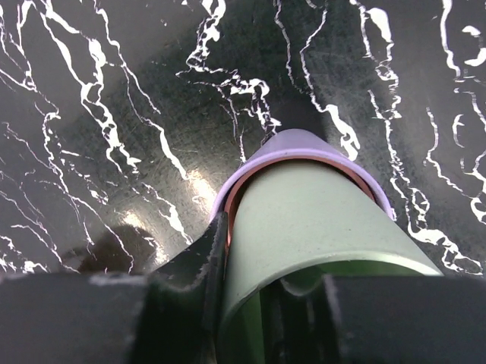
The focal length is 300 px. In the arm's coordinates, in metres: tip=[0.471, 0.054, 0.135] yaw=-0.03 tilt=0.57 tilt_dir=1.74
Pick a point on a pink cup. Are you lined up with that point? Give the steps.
Pink cup: at (326, 155)
Spot straight below the gripper: (262, 164)
Offset right in the image ~ 0.039 m
Offset up in the image ~ 0.034 m
Image right, in the arm's axes = (cos(yaw), sin(yaw)) = (cos(-0.03), sin(-0.03)) = (1.000, -0.030)
Image up, in the arm's axes = (-sin(yaw), cos(yaw)) = (0.030, 1.000)
Move = offset right * image right + offset up * image up = 0.039 * (1.000, -0.030) + 0.034 * (0.030, 1.000) = (0.040, 0.033) m
Goal = tip + move = (0.471, 0.054) + (0.040, 0.033) = (0.511, 0.087) m
Length of the move = sqrt(0.040**2 + 0.033**2) = 0.052 m
Lined up (within 0.02 m)? 0.052 >= 0.02, so no
